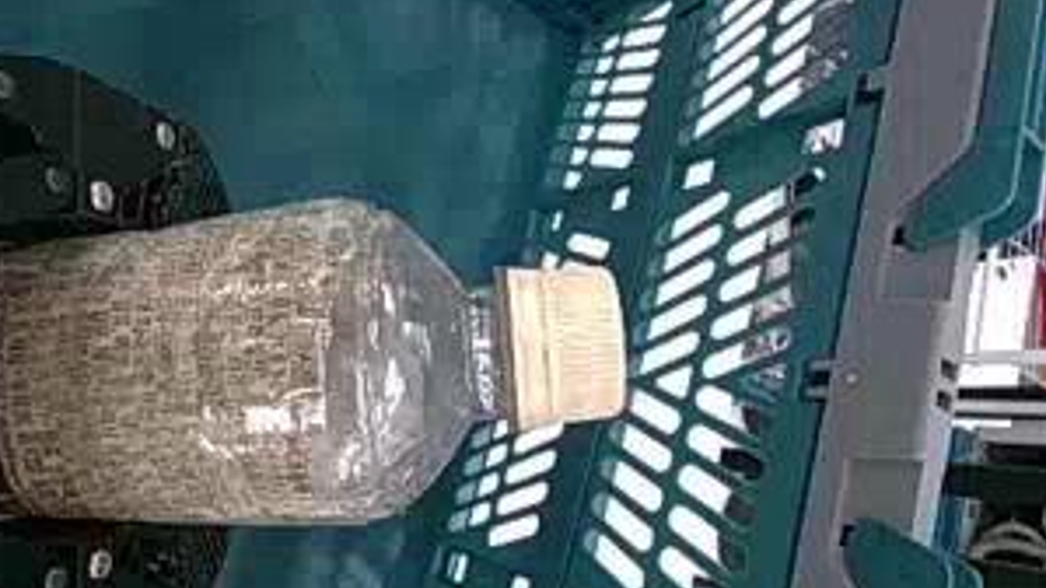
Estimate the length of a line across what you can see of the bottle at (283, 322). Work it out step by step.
Real size ≈ 6.0 cm
Endpoints: (283, 208), (283, 523)
Size in the image = 523 - 208 = 315 px
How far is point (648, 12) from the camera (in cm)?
36.5
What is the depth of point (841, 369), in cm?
20.6
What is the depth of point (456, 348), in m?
0.150
